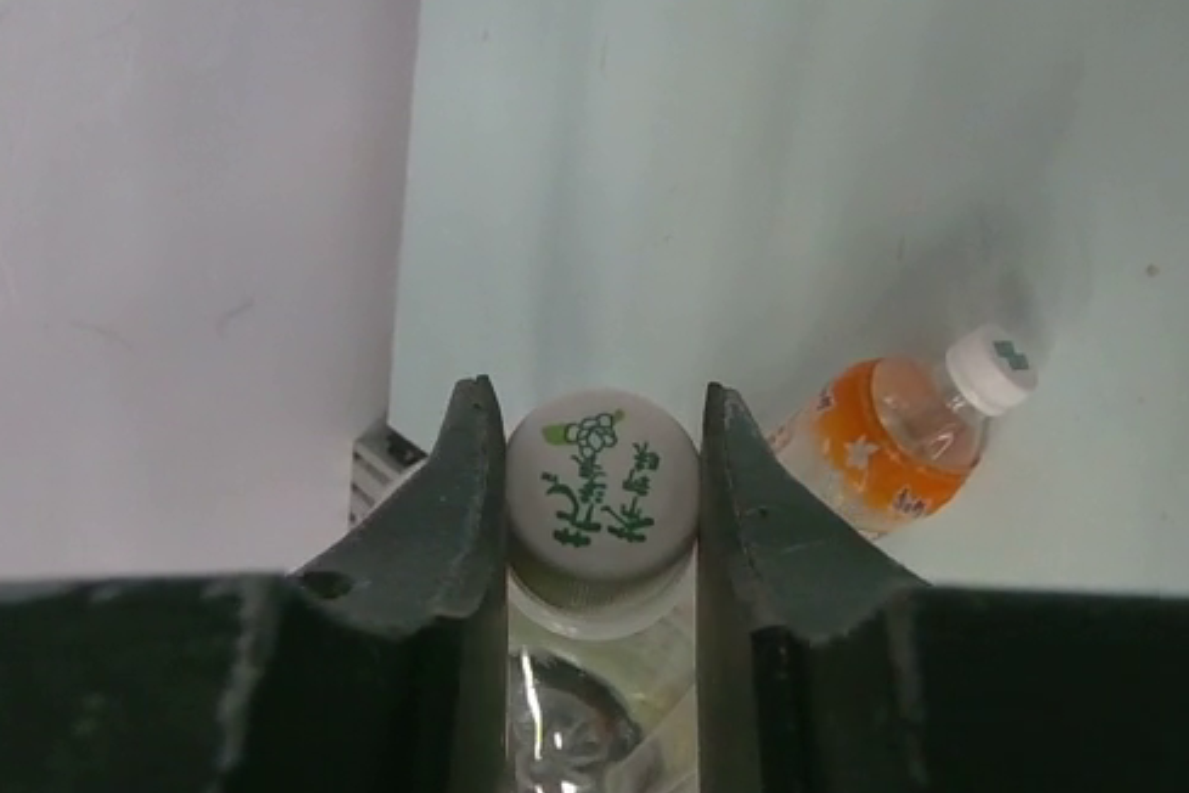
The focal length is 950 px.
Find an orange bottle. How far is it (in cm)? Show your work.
Position in the image: (888, 441)
Edges: (863, 362), (964, 478)
Size in pixels = sqrt((964 - 863)^2 + (478 - 362)^2) = 154 px
Real size: about 5.9 cm
Distance from the camera = focal length * real size / size in pixels = 950 * 5.9 / 154 = 36.4 cm
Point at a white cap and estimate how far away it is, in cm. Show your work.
Position in the image: (990, 368)
Edges: (961, 340), (1021, 400)
Size in pixels = sqrt((1021 - 961)^2 + (400 - 340)^2) = 85 px
Real size: about 3.0 cm
Distance from the camera = focal length * real size / size in pixels = 950 * 3.0 / 85 = 33.5 cm
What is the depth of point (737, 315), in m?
0.492
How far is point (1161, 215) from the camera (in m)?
0.332
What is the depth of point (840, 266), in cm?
44.0
